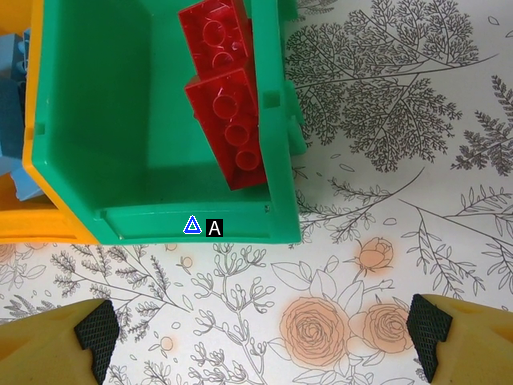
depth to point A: 0.163 metres
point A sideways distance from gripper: Left: 0.035 metres
